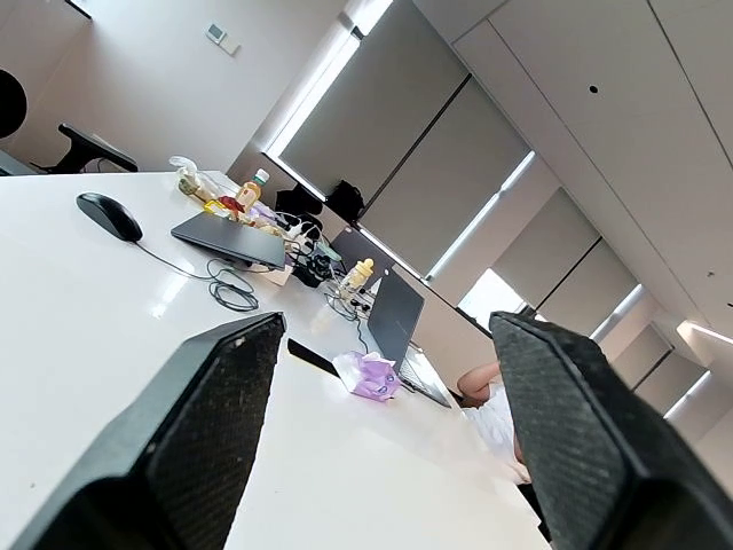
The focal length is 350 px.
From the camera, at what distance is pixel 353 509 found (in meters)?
0.414

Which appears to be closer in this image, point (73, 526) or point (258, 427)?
point (73, 526)

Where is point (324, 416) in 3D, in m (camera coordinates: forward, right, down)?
(0.542, -0.084, 0.185)

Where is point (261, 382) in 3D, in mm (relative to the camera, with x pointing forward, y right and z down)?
(88, -30, 21)

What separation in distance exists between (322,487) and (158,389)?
40.5 cm

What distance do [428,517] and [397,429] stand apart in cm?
19.2

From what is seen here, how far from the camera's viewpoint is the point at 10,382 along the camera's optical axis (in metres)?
0.264

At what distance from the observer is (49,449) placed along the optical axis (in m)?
0.246

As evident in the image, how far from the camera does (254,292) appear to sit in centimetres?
76.3

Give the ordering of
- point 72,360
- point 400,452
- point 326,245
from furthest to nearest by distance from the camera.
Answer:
point 326,245 → point 400,452 → point 72,360

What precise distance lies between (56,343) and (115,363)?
50 millimetres

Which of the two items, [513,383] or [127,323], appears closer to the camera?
[513,383]

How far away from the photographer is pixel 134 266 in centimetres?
52.7

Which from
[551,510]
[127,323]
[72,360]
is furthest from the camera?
[127,323]

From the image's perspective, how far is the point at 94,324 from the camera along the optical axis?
14.71 inches

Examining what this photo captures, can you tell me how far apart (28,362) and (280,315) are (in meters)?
0.326

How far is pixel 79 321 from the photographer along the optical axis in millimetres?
363

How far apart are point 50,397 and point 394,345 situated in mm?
780

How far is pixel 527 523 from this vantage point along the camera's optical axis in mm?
746

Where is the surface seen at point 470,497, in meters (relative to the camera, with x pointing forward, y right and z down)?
(0.660, 0.173, 0.378)

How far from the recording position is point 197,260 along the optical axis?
0.699 meters

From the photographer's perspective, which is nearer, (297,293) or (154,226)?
(154,226)

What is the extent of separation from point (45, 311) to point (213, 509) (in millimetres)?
408
